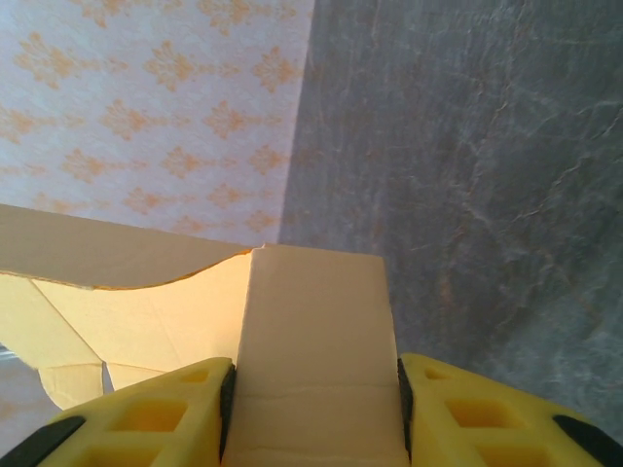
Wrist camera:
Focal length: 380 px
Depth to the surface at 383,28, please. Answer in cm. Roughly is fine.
29 cm

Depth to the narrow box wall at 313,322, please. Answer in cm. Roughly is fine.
9 cm

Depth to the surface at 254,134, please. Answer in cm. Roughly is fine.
54 cm

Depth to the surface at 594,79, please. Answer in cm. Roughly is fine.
15 cm

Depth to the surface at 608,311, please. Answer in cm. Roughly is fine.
15 cm

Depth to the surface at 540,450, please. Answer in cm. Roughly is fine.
6 cm

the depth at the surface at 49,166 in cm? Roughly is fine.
49 cm

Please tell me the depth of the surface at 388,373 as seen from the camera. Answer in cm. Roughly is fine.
9 cm

